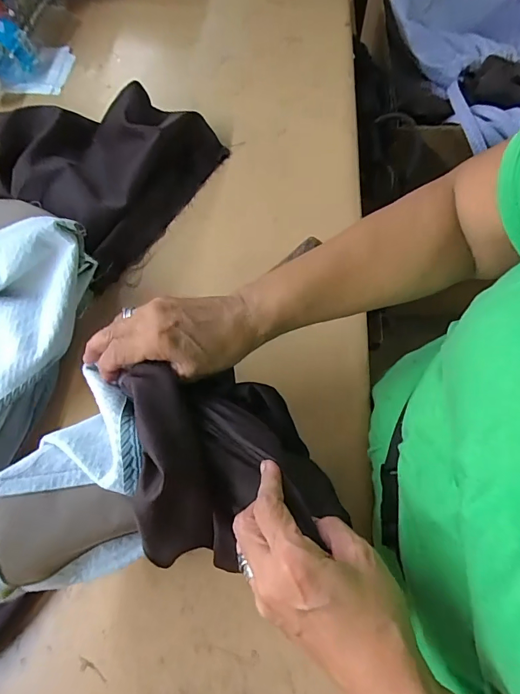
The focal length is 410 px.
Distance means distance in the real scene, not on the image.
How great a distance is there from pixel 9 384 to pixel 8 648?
212 millimetres

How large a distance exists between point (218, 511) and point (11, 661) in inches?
8.95

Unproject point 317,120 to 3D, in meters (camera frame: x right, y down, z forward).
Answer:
(0.071, -0.285, 0.532)

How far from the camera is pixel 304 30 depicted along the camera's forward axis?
0.602 meters

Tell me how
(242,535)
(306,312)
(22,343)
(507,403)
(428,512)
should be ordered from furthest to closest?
(22,343) > (306,312) > (428,512) > (242,535) > (507,403)

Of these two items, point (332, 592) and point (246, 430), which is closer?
point (332, 592)

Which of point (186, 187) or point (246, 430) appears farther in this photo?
point (186, 187)

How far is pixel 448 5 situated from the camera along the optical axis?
78.1cm

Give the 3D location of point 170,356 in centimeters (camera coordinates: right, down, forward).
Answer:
(-6.1, 0.7, 27.4)

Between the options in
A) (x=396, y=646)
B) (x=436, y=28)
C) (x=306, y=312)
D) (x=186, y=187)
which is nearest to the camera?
(x=396, y=646)

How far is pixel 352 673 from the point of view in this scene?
0.184 metres

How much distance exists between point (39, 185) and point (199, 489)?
37.2 cm

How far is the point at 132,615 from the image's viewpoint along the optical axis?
1.050ft

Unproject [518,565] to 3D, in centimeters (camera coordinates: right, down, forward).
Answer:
(11.3, 9.7, 18.1)

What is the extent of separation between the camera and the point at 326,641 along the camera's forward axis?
18.8 cm

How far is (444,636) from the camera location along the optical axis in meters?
0.238

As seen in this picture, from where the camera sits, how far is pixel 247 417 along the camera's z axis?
288 mm

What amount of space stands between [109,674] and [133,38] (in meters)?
0.745

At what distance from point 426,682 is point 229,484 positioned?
14.0cm

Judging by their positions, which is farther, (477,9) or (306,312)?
(477,9)

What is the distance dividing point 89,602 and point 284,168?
1.640 ft

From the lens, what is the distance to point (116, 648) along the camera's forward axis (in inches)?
12.18

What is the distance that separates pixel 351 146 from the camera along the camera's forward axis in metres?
0.516
